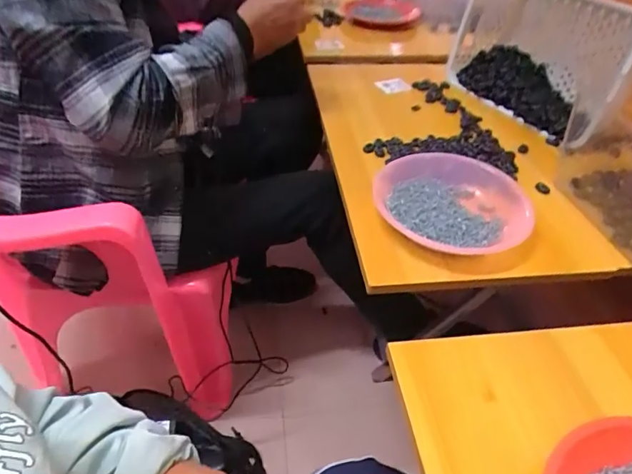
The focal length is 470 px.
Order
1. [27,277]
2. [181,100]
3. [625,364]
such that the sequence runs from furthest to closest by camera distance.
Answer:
[27,277] > [181,100] > [625,364]

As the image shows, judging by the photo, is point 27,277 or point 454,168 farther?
point 27,277

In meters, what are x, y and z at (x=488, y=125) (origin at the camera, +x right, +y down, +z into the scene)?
(0.286, -0.185, 0.777)

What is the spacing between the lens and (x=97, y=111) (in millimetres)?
496

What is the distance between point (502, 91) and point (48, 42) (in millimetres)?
713

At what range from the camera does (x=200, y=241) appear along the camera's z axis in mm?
781

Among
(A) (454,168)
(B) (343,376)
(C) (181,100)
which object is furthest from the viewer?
(B) (343,376)

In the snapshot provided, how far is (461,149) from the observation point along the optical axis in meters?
0.718

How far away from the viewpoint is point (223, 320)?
32.16 inches

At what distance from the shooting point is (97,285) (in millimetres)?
659

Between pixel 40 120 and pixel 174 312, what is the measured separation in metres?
0.345

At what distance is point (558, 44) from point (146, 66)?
72.2 cm

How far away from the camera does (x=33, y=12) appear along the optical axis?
45.3 cm

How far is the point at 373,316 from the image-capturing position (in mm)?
1049

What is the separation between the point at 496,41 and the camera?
88.0cm

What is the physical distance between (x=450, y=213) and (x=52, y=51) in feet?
1.581

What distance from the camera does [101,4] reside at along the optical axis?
48.5 cm

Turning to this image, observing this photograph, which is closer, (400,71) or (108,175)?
(108,175)

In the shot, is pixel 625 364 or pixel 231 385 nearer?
pixel 625 364

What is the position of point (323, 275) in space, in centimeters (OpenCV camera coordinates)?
(1.8, 9.4, 115.2)

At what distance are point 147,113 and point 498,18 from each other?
0.680 metres

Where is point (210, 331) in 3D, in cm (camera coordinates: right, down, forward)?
(-18.5, 16.6, 82.0)

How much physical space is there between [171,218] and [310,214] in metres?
0.216
